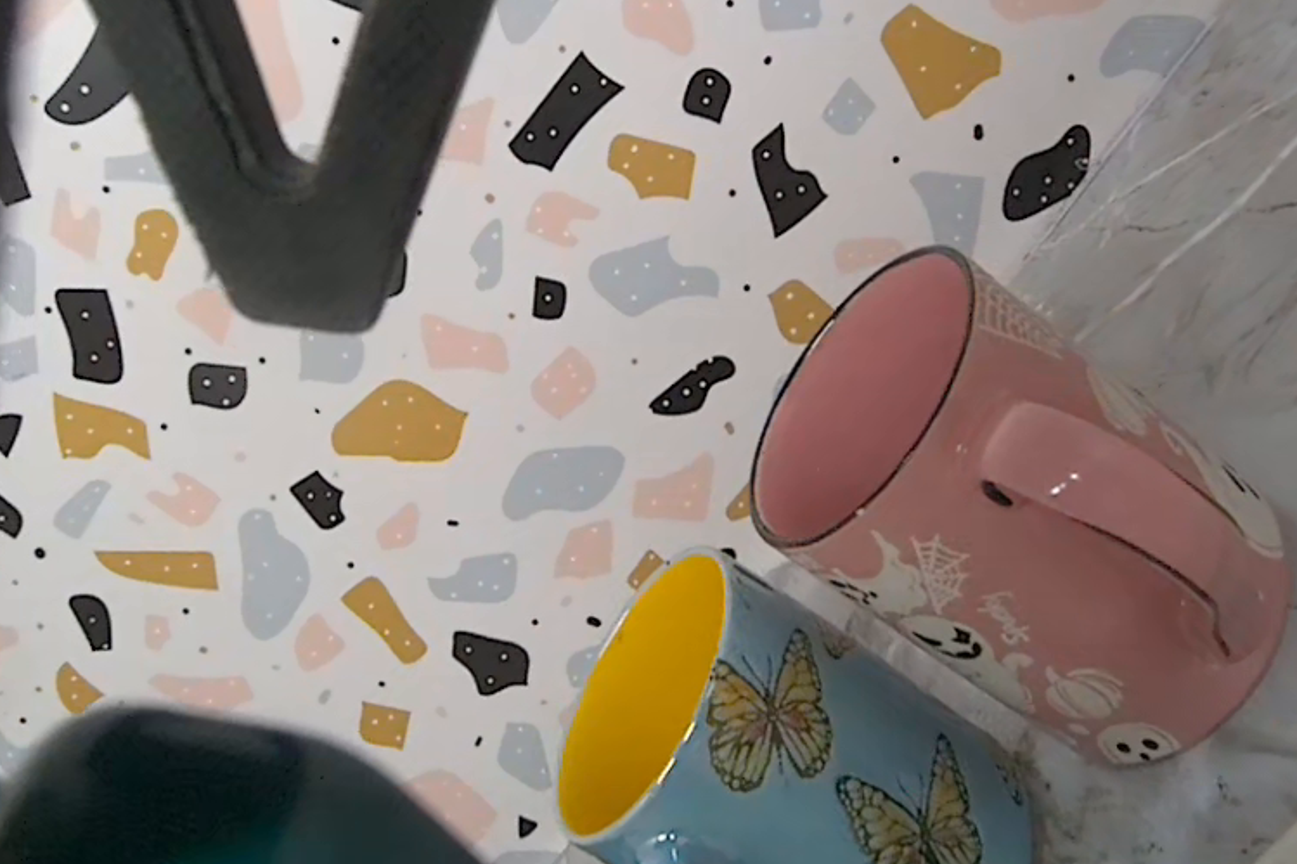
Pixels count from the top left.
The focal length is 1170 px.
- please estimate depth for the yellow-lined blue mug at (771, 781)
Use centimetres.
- 29.8 centimetres.
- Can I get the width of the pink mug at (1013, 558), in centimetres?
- About 7.9 centimetres.
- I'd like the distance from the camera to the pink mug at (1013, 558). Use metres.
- The camera is 0.275 metres from the pink mug at (1013, 558).
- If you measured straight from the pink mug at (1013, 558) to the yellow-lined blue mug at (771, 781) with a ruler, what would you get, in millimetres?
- About 82 millimetres.
